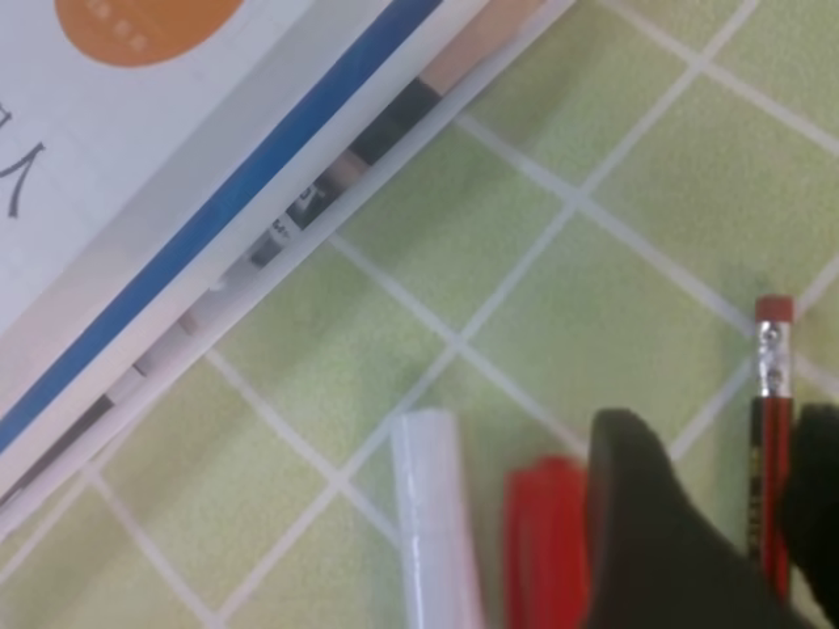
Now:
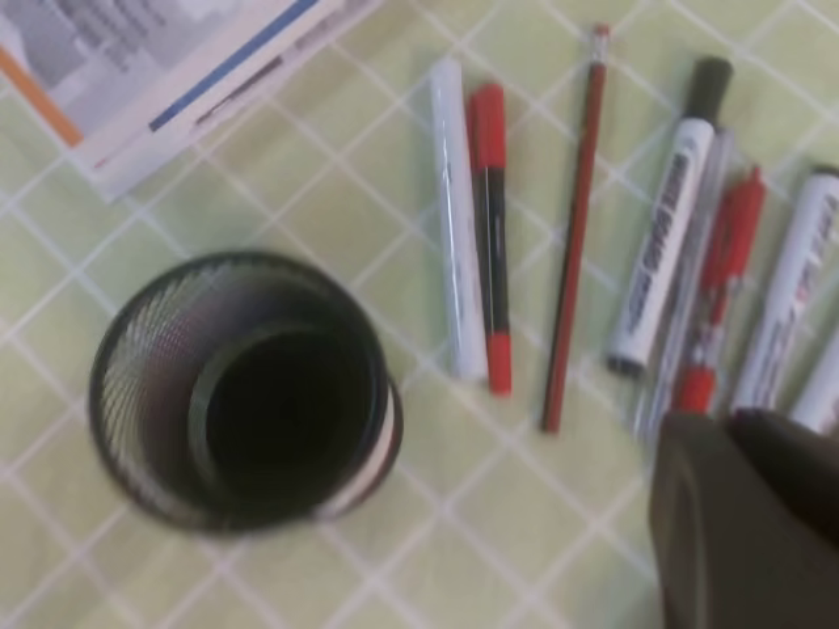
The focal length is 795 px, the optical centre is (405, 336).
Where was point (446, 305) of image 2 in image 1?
out of view
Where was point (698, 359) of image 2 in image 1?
out of view
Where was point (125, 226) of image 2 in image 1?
out of view
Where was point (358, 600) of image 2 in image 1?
out of view
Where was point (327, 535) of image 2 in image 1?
out of view
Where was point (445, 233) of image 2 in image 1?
out of view
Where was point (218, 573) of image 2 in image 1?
out of view
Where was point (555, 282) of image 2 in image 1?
out of view
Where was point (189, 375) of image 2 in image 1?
out of view
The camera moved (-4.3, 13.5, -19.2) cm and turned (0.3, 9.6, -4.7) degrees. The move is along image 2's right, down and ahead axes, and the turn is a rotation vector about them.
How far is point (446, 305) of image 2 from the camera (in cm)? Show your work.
Same point in image 1: out of view, so can't triangulate
Depth by eye ≈ 33.6 cm
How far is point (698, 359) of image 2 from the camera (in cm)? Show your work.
Same point in image 1: out of view, so can't triangulate
Depth by eye ≈ 31.6 cm
